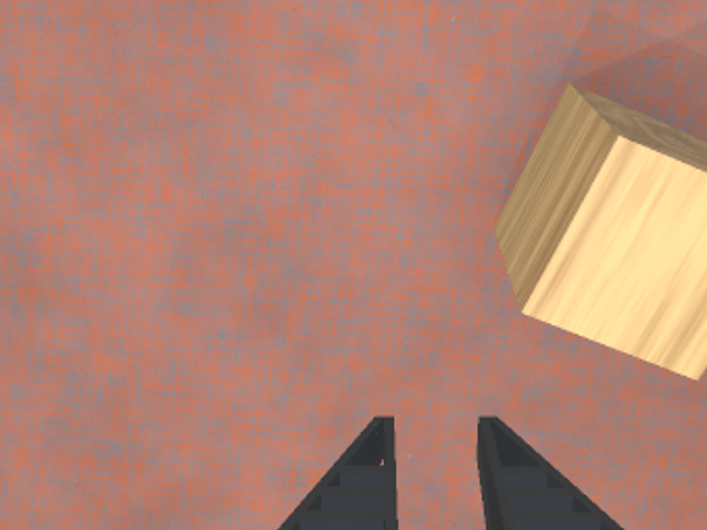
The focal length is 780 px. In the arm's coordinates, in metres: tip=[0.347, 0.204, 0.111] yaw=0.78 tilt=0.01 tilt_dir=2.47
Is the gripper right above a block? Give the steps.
Block: pixel (639, 234)
Where the gripper would land: (408, 159)
Gap right in the image ≈ 0.063 m
Gap up in the image ≈ -0.002 m
Image right, in the arm's axes = (cos(yaw), sin(yaw)) = (cos(0.78), sin(0.78)) = (0.711, 0.703)
Image up, in the arm's axes = (-sin(yaw), cos(yaw)) = (-0.703, 0.711)
Move = gap right * image right + gap up * image up = 0.063 * (0.711, 0.703) + (-0.002) * (-0.703, 0.711) = (0.046, 0.043) m
Target = tip + move = (0.347, 0.204) + (0.046, 0.043) = (0.393, 0.247) m
Distance to move = sqrt(0.046^2 + 0.043^2) = 0.063 m
Lined up (within 0.02 m)? 0.063 >= 0.02, so no
